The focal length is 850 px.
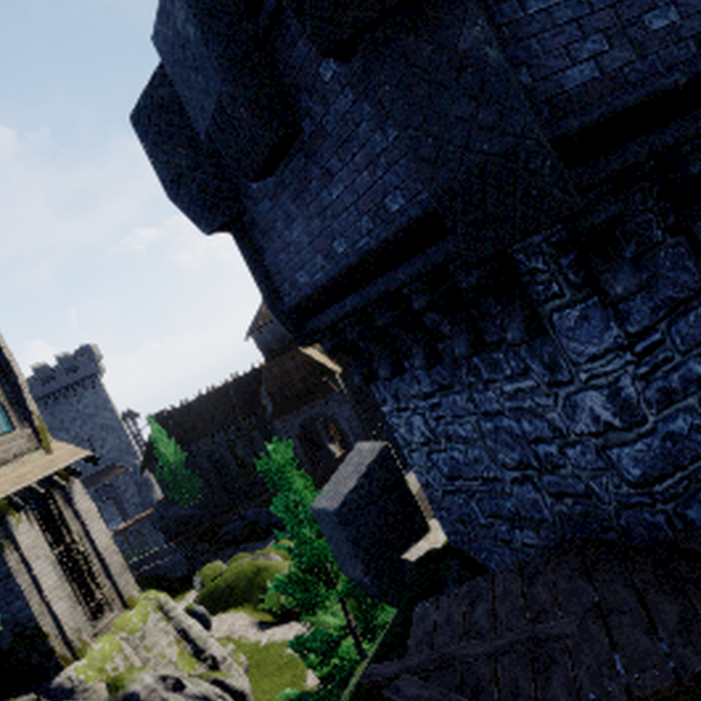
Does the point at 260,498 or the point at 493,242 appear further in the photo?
the point at 260,498

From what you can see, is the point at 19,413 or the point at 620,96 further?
the point at 19,413

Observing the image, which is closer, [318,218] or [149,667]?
[318,218]

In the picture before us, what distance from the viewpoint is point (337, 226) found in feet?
26.7

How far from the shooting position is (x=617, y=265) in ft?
20.8

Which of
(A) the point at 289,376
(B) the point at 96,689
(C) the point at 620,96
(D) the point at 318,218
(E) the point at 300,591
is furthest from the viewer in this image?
(A) the point at 289,376

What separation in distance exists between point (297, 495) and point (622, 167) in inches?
562

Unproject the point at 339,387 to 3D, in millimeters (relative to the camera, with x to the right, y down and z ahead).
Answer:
(-687, 2776, 63872)

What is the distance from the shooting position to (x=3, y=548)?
1035 inches

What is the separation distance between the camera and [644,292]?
6549 mm

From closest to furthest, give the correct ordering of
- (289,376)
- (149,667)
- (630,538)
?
(630,538)
(149,667)
(289,376)

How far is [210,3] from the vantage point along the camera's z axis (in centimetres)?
767

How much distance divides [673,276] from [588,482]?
6.16ft

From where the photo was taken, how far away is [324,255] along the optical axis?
8.80 m

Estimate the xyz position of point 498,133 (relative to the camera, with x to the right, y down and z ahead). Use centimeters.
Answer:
(103, -150, 580)

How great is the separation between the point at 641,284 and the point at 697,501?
1732 mm

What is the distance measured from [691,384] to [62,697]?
79.4 ft

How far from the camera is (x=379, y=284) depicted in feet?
26.6

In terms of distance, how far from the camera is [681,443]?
648 cm

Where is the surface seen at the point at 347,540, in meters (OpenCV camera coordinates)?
(-0.02, 2.75, 12.28)

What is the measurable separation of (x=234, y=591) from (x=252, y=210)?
37.0 m

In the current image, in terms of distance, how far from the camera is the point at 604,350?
6397mm

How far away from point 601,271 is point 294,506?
14.0 metres
